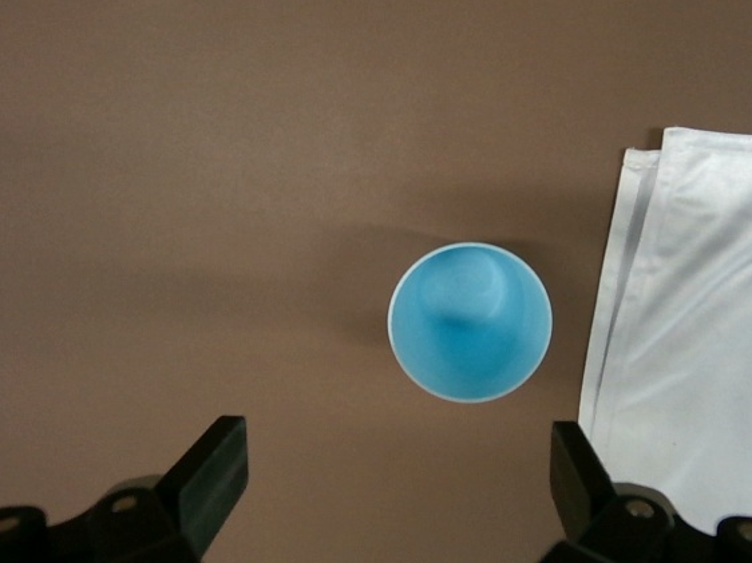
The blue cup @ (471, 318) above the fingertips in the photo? Yes.
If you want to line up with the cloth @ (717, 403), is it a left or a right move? Right.
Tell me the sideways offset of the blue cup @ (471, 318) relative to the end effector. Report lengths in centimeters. Right 3.5 centimeters.
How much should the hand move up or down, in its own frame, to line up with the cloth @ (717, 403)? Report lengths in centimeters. Down 5.1 centimeters.
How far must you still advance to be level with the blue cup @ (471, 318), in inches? Around 6.5 inches.
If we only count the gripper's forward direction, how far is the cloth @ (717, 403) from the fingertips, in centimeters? Around 15.9 centimeters.
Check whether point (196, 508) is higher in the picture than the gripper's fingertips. No.
